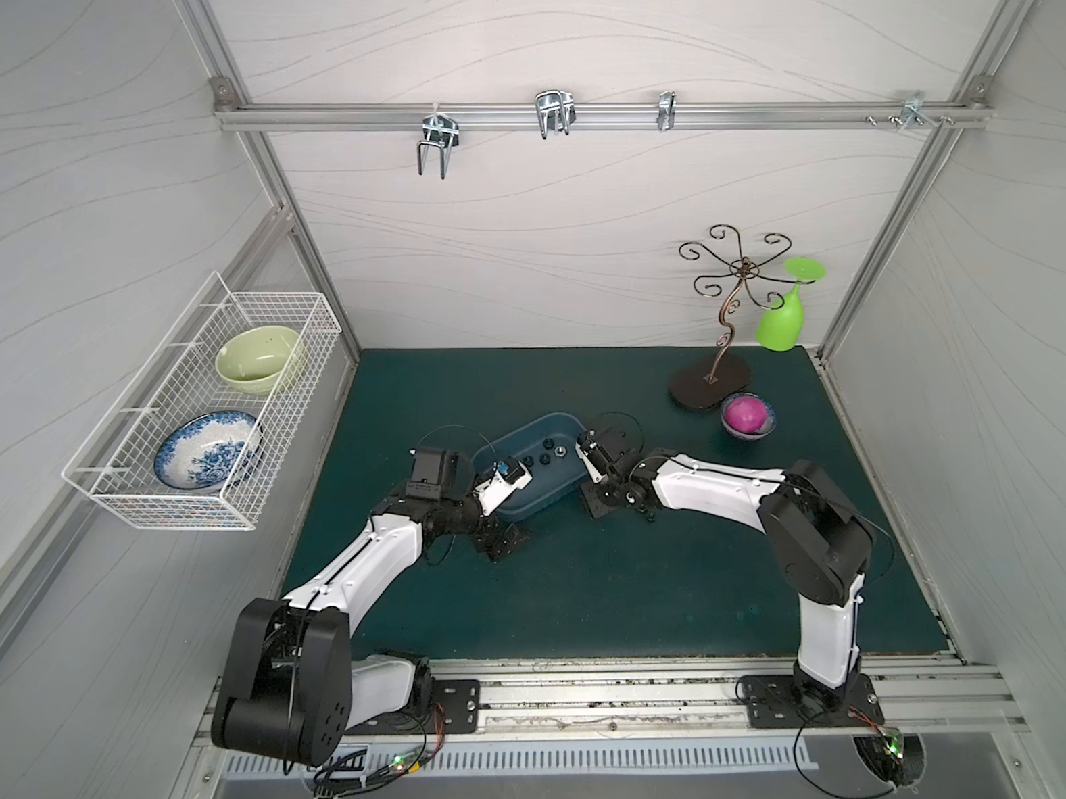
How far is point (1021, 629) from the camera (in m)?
0.746
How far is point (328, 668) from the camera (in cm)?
41.4
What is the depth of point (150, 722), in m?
0.648
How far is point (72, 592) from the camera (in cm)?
57.1
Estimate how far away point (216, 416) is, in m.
0.652
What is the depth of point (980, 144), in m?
0.818
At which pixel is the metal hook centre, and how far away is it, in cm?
(557, 115), 76.9 cm
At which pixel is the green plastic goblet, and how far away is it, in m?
(779, 330), 0.973 m
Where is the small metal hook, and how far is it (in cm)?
(666, 117), 79.3 cm
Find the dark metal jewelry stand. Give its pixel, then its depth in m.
(702, 388), 1.159 m
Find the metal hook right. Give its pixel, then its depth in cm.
(912, 110), 78.0 cm
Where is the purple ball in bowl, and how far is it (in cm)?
(745, 415), 102.3 cm
